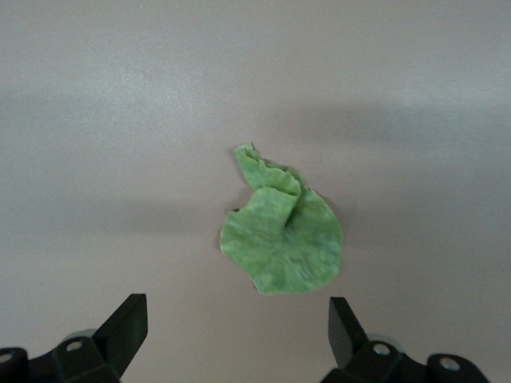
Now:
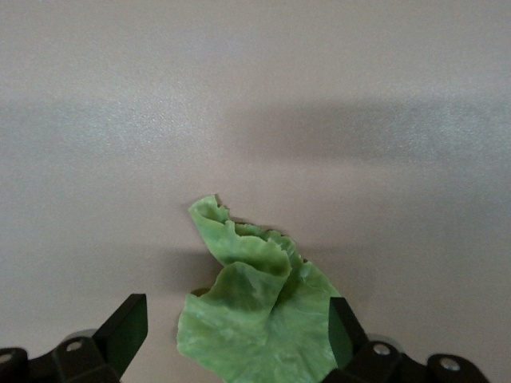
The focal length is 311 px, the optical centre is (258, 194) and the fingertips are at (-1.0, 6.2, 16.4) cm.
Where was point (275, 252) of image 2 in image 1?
[291, 181]
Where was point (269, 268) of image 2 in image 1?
[286, 191]
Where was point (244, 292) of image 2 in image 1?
[268, 208]
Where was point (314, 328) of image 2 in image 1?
[314, 238]
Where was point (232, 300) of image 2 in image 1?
[260, 214]
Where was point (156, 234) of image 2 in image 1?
[209, 169]
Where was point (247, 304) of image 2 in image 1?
[270, 216]
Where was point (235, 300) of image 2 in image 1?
[262, 214]
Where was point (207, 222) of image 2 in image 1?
[246, 159]
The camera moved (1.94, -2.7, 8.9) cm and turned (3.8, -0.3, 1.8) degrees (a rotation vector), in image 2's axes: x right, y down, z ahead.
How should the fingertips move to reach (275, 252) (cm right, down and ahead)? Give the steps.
Same point in image 1: (291, 181)
Lens distortion: small
Without the rotation = (291, 181) rotated by (-3.8, 0.3, -1.8) degrees = (293, 201)
Disparity in y = 201 - 252 = -51 px
Pixels from centre = 201 - 194 = 7 px
Depth = (focal length · move down - pixels from centre · move ahead) / disparity = (311 · (-2.7) - 7 · 8.9) / (-51) = (-839.7 - 62.3) / (-51) = -902 / (-51) = 17.7 cm
Right of the camera = (x - centre x) · depth / focal length = (275 - 258) · 17.7 / 311 = 1.0 cm
Down from the camera = (y - centre y) · depth / focal length = (252 - 194) · 17.7 / 311 = 3.3 cm
Offset = (right, down, depth) - fingertips = (1.0, 3.3, 17.7) - (-1.0, 6.2, 16.4) = (2.0, -2.9, 1.3) cm
If I closed now, would that point be between the fingertips? no
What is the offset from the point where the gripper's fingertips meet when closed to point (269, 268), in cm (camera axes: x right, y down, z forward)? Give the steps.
Same point in image 1: (286, 191)
Lens distortion: small
Without the rotation = (286, 191) rotated by (-3.8, 0.3, -1.8) degrees = (288, 211)
Disparity in y = 211 - 268 = -57 px
Pixels from centre = 211 - 194 = 17 px
Depth = (focal length · move down - pixels from centre · move ahead) / disparity = (311 · (-2.7) - 17 · 8.9) / (-57) = (-839.7 - 151.3) / (-57) = -991 / (-57) = 17.4 cm
Right of the camera = (x - centre x) · depth / focal length = (269 - 258) · 17.4 / 311 = 0.6 cm
Down from the camera = (y - centre y) · depth / focal length = (268 - 194) · 17.4 / 311 = 4.1 cm
Offset = (right, down, depth) - fingertips = (0.6, 4.1, 17.4) - (-1.0, 6.2, 16.4) = (1.6, -2.1, 1.0) cm
If I closed now, would that point be between the fingertips? no
